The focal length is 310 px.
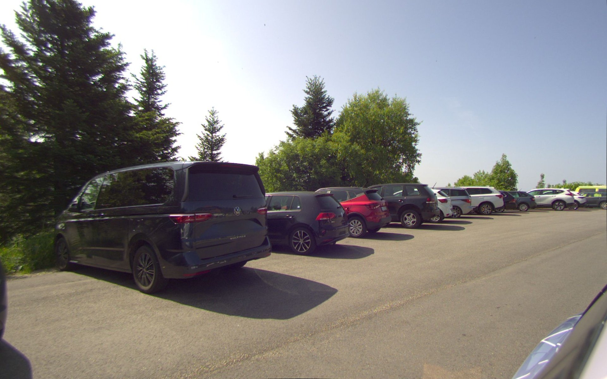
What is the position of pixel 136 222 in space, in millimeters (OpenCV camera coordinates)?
(-2437, 534, 4697)

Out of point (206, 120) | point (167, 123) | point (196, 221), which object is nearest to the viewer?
point (196, 221)

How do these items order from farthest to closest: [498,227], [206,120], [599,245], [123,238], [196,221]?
[206,120], [498,227], [599,245], [123,238], [196,221]

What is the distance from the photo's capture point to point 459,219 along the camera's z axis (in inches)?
594

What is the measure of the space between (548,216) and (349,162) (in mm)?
10697

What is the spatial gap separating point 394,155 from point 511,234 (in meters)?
14.2

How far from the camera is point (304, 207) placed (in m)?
7.22

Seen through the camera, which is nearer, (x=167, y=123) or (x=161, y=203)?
(x=161, y=203)

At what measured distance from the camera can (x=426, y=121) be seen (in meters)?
23.0

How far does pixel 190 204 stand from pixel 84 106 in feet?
25.3

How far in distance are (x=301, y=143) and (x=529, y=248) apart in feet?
41.7

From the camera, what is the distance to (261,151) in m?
24.9

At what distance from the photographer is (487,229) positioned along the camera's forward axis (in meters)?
11.1

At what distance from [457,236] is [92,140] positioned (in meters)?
11.6

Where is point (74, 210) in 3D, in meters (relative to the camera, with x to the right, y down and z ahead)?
(-4.25, 0.45, 5.91)

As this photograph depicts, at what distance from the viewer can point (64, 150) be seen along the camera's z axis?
843cm

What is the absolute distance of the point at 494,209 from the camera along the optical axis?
18113 millimetres

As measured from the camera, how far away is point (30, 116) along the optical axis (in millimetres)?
9665

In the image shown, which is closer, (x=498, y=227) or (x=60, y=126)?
(x=60, y=126)

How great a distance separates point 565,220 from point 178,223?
17116mm

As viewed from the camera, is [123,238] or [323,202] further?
[323,202]

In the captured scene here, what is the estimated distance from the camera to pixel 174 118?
15.3 metres

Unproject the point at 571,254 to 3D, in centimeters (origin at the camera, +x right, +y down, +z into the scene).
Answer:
(596, 145, 689)
